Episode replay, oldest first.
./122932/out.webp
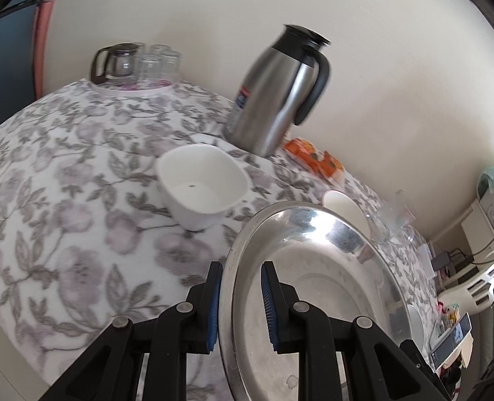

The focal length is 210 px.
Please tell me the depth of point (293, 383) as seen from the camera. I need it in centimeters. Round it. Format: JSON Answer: {"estimate_cm": 11}
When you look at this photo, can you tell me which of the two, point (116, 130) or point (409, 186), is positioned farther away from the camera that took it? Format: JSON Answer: {"estimate": "point (409, 186)"}
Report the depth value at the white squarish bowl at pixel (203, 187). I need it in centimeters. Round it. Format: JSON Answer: {"estimate_cm": 32}
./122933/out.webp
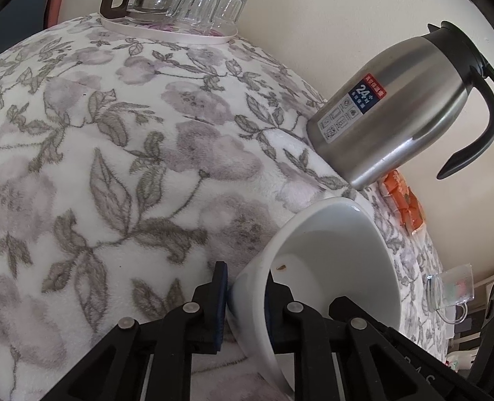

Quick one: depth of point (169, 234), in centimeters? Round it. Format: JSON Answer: {"estimate_cm": 12}
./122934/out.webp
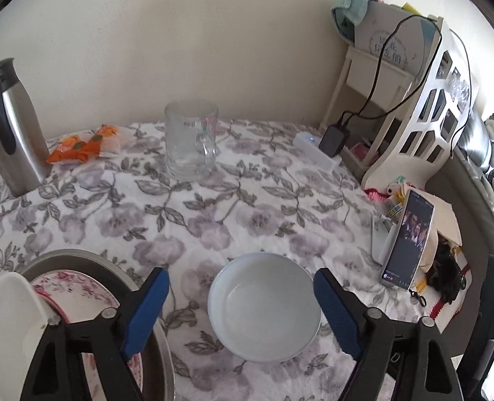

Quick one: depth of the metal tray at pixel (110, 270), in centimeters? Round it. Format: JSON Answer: {"estimate_cm": 16}
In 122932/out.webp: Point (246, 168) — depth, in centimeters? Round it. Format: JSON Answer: {"estimate_cm": 37}
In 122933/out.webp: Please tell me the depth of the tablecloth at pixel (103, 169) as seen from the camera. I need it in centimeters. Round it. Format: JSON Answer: {"estimate_cm": 11}
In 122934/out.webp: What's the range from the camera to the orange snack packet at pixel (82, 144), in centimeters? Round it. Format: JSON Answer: {"estimate_cm": 31}
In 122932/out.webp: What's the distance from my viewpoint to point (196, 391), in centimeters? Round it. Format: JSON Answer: {"estimate_cm": 14}
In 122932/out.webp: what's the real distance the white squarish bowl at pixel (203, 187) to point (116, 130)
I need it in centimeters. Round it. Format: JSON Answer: {"estimate_cm": 21}
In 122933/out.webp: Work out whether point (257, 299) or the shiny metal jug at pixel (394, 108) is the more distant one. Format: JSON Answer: {"estimate": "shiny metal jug at pixel (394, 108)"}
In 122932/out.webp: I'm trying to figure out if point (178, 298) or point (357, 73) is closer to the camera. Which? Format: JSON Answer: {"estimate": "point (178, 298)"}
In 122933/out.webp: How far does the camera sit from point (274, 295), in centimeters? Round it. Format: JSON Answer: {"estimate_cm": 9}
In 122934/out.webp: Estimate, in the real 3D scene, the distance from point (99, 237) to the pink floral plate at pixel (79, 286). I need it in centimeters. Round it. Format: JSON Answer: {"estimate_cm": 9}
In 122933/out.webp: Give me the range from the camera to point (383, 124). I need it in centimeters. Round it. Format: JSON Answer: {"estimate_cm": 18}
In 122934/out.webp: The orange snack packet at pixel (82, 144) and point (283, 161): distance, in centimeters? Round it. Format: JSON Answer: {"estimate_cm": 41}
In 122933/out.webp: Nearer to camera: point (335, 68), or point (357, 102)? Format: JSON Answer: {"estimate": "point (357, 102)"}
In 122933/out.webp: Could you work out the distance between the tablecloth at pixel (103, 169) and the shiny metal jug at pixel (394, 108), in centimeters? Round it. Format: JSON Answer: {"estimate_cm": 26}
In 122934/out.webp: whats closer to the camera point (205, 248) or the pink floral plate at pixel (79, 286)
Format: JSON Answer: {"estimate": "pink floral plate at pixel (79, 286)"}
